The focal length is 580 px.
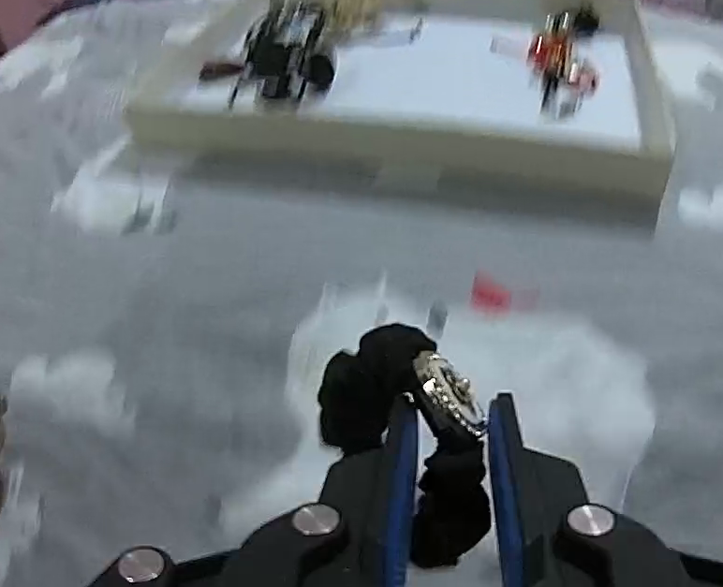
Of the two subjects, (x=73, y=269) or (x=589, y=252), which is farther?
(x=73, y=269)

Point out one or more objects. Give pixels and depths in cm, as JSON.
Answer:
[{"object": "sparkly charm", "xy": [449, 390], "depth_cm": 11.6}, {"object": "black scrunchie", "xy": [378, 395], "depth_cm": 11.9}]

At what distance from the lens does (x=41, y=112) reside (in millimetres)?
417

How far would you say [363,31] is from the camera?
43.5 centimetres

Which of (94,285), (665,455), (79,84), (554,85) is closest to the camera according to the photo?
(665,455)

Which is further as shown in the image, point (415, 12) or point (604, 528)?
point (415, 12)

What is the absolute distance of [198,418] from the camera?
0.726ft

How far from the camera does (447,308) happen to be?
0.803ft

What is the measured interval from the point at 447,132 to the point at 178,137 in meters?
0.169

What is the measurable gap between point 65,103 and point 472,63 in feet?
1.093

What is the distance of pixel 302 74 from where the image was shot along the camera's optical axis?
0.353 metres

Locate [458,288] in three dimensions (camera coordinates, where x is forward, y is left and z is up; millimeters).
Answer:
(251, -42, 2)

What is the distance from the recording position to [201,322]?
255 mm

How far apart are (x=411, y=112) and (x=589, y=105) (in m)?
0.117

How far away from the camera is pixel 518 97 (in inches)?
13.79

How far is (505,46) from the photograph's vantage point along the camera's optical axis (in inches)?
15.74

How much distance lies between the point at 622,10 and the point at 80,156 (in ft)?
1.409

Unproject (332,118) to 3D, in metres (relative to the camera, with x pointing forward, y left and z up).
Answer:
(0.294, 0.016, 0.091)
